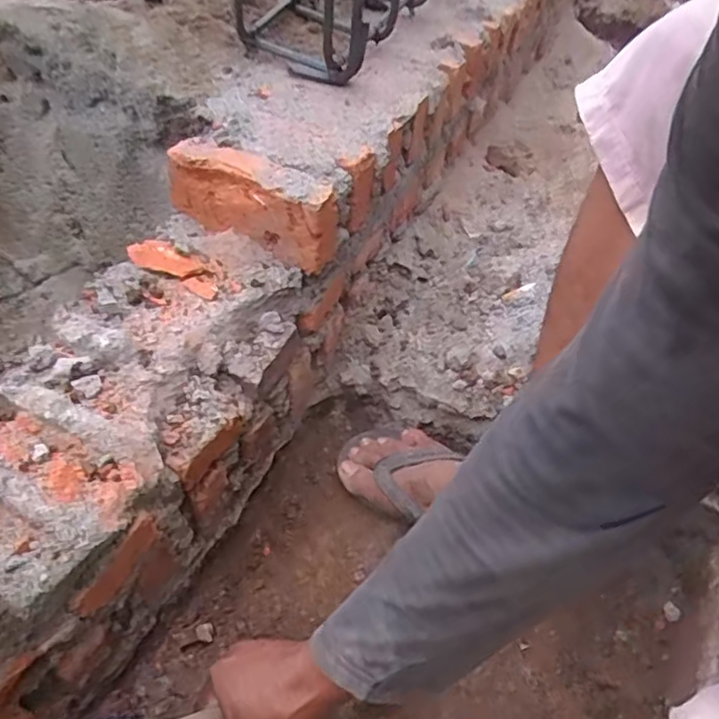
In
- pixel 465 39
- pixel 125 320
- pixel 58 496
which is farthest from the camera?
pixel 465 39

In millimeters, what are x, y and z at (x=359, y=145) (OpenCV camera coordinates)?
(0, -201, 598)

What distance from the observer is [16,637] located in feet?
1.199

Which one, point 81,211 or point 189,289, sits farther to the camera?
point 81,211

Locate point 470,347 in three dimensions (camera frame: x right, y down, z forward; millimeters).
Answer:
(120, -13, 689)

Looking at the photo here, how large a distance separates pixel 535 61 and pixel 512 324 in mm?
679

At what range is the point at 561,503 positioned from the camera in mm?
326

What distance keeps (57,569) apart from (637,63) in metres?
0.486

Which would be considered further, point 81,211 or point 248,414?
point 81,211

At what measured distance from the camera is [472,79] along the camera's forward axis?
2.711ft

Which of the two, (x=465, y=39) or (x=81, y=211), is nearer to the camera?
(x=81, y=211)

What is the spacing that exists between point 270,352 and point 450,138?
17.46 inches

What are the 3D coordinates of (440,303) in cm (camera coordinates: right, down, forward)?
(9.3, -6.4, 73.5)

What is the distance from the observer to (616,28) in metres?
1.678

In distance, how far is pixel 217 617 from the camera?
574 mm

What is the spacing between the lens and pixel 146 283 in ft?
1.809

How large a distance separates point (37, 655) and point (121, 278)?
0.294 meters

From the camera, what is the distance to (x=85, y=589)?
0.409m

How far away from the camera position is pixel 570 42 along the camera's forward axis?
1.172m

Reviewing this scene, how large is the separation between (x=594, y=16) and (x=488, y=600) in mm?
1780

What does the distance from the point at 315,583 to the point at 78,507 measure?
281 millimetres

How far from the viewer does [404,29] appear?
0.796m

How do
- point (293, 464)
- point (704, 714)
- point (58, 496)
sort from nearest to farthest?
1. point (704, 714)
2. point (58, 496)
3. point (293, 464)
